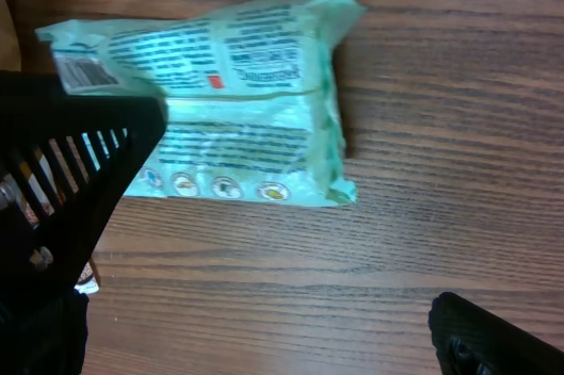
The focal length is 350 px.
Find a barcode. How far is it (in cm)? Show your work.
Position in the image: (83, 72)
Edges: (87, 59), (87, 86)
Span in the image = 86 - 59 = 27 px
Actual span: about 1.1 cm
Depth = focal length * actual span / span in the image = 350 * 1.1 / 27 = 14.3 cm
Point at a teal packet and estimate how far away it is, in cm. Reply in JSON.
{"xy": [232, 64], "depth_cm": 10.9}
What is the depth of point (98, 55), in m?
0.128
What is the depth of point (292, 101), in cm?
10.9
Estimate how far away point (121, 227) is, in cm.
20.0
